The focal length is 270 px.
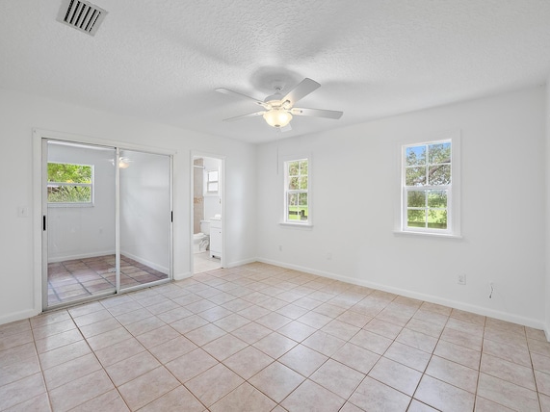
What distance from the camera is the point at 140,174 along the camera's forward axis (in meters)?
4.24

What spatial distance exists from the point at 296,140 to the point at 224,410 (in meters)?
4.23

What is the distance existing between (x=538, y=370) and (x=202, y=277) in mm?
4220

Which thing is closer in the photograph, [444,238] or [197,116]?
[444,238]

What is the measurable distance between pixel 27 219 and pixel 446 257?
5.05 meters

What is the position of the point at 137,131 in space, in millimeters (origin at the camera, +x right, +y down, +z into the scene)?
(-2041, -1110, 4059)

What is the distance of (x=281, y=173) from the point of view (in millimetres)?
5318

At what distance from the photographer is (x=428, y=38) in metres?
1.98

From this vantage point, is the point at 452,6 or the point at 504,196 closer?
the point at 452,6

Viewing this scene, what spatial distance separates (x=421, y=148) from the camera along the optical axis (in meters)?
3.60

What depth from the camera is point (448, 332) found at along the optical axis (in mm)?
2678

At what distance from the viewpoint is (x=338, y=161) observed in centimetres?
439

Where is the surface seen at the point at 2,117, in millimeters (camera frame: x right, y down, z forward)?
(-2955, -957, 3012)

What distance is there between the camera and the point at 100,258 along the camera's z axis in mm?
3945

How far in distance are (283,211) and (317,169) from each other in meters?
1.12

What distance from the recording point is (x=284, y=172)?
208 inches

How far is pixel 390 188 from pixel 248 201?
291 cm

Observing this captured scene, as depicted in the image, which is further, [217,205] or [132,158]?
[217,205]

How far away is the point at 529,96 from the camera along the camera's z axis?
2.76 meters

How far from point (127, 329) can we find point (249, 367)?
1.49 meters

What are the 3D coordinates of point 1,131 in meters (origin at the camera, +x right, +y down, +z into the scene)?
(-2.96, -0.81, 3.01)

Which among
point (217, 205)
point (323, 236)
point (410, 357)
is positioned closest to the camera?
point (410, 357)

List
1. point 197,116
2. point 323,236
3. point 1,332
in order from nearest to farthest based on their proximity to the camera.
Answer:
point 1,332, point 197,116, point 323,236
